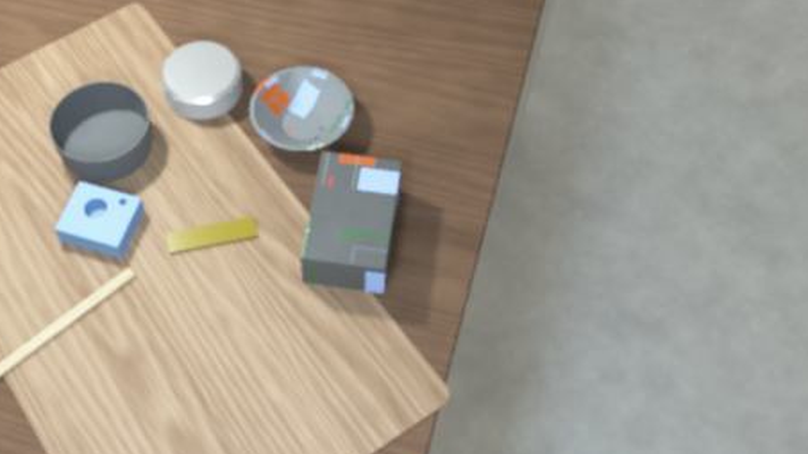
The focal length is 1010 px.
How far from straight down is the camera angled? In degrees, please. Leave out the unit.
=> 31
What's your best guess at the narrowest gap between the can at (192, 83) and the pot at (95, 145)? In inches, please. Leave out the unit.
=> 1
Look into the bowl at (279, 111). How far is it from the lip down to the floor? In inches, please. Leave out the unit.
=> 1
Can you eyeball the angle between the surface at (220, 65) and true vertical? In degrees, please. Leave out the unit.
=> 90
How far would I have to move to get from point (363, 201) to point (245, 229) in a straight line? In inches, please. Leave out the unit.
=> 5
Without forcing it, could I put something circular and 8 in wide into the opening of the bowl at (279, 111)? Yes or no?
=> No.
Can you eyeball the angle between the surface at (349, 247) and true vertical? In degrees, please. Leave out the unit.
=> 90
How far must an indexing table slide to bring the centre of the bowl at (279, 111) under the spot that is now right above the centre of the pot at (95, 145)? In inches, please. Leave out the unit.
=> 8
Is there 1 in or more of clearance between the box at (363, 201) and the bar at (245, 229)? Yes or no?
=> Yes.
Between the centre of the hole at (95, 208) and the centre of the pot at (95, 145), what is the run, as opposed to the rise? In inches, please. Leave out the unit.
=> 4
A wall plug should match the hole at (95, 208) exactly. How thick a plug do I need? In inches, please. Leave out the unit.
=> 1
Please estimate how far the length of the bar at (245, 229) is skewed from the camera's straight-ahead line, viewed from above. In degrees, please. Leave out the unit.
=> 71
